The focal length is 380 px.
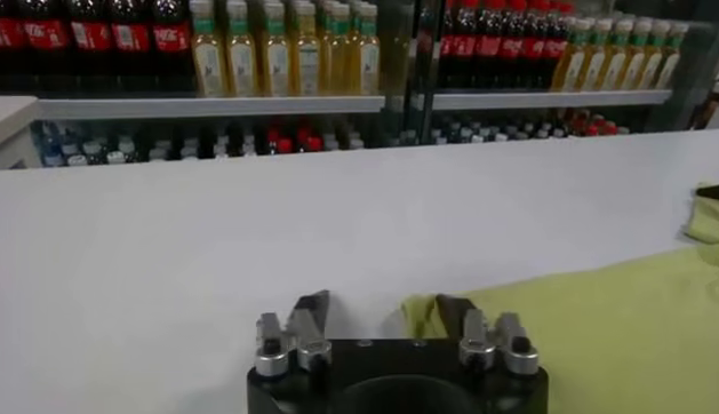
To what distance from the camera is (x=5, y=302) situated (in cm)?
21.8

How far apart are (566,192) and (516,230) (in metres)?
0.112

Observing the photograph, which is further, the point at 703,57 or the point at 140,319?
the point at 703,57

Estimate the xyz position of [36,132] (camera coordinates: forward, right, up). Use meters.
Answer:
(0.931, -0.800, 0.185)

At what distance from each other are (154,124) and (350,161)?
2.785ft

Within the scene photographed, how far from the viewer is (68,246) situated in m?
0.264

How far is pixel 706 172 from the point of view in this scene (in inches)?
18.35

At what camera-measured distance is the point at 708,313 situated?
0.245 metres

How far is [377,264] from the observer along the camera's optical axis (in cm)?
26.9

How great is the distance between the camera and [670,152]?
1.704 ft

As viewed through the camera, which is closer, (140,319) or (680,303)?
(140,319)

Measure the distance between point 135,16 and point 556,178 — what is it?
32.13 inches

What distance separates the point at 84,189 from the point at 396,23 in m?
0.732

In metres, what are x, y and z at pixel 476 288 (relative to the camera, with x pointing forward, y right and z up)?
(0.255, 0.079, -0.055)

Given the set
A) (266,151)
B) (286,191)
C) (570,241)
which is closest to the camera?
(570,241)

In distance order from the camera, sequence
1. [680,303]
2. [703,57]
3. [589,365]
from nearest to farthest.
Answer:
[589,365] → [680,303] → [703,57]

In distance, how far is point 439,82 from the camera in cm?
99.7

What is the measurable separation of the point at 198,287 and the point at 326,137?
88.0 cm

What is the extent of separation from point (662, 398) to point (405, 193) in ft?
0.770

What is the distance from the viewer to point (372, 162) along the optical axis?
41.9cm

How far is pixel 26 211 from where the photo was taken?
297 millimetres

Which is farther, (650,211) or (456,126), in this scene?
(456,126)

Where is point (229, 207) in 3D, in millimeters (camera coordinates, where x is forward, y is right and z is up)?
(323, -111, -1)
